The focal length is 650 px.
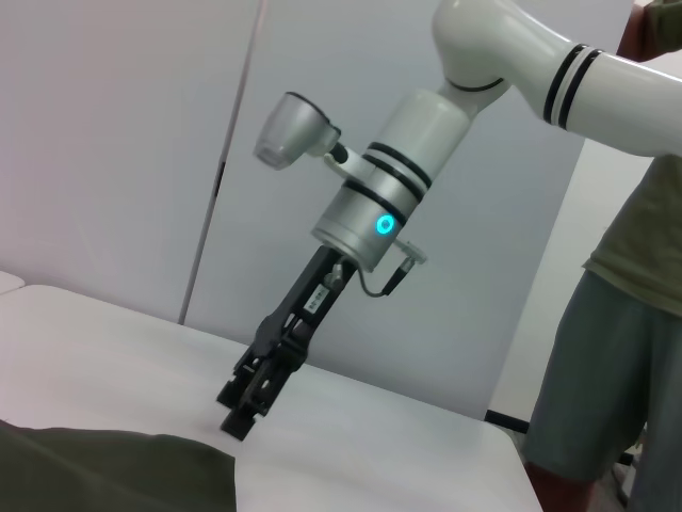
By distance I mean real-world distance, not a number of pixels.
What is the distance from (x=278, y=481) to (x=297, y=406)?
0.15 metres

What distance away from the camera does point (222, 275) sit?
0.77 meters

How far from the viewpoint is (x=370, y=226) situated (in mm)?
463

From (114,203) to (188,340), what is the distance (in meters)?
0.19

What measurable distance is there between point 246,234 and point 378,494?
1.155 ft

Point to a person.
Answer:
(617, 321)

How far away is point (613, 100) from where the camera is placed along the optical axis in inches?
16.74

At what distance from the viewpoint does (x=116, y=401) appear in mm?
548

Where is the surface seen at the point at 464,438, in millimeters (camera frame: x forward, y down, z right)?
(694, 190, 139)

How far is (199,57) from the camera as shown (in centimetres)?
73.0

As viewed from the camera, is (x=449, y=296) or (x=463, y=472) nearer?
(x=463, y=472)

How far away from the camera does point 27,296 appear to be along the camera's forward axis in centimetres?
72.5

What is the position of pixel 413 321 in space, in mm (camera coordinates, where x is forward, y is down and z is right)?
(774, 73, 96)

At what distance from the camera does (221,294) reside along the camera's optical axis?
778mm

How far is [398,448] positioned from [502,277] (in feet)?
0.83

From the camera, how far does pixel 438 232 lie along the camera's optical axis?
29.73 inches

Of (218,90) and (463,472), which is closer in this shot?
(463,472)
